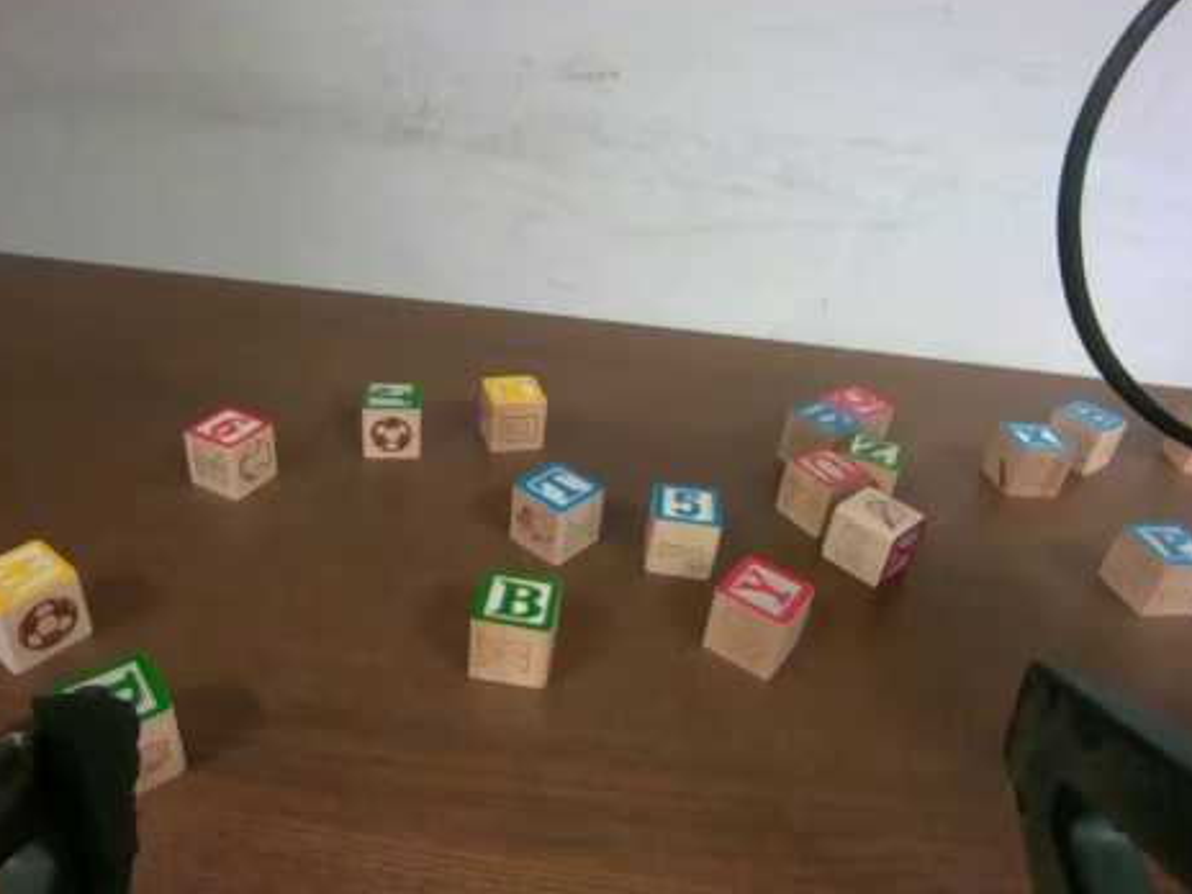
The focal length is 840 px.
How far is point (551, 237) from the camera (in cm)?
60.2
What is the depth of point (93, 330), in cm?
55.0
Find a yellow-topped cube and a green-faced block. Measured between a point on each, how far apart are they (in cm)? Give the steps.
Yellow-topped cube: pixel (515, 396), depth: about 45.1 cm
Green-faced block: pixel (522, 594), depth: about 31.8 cm
Difference across the image: about 8.1 cm
Depth difference = 45.1 - 31.8 = 13.3 cm
Total distance = sqrt(difference across the image^2 + depth difference^2) = sqrt(8.1^2 + 13.3^2) = 15.6 cm
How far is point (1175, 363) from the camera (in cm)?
59.8
